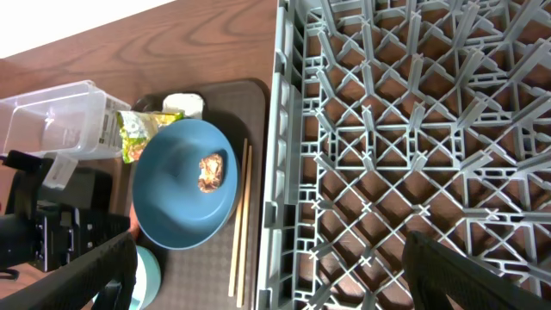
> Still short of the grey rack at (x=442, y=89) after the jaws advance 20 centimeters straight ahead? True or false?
true
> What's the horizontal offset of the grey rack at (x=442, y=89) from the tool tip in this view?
About 21.5 centimeters right.
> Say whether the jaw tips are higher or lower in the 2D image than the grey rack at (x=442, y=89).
In the 2D image, the jaw tips appear lower than the grey rack at (x=442, y=89).
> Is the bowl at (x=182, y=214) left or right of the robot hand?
Left, judging by the image.
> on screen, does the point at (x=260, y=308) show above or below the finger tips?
The point at (x=260, y=308) appears below the finger tips in the image.
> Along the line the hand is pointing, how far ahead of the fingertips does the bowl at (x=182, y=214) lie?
31.5 centimeters along the approach axis.
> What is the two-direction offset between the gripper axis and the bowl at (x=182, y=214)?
It's 15.5 centimeters left and 22.0 centimeters down in the gripper's frame.
